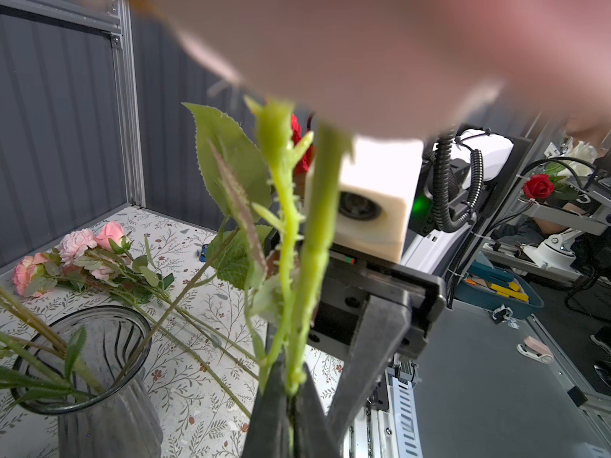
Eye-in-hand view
In terms of distance from the camera, does the point at (78, 246) exceed the point at (417, 300)? -> yes
Does the point at (72, 148) lie farther from the camera than the point at (170, 370)? -> yes
From the camera, how far is the point at (129, 24) (cm)? Round it. -> about 61 cm
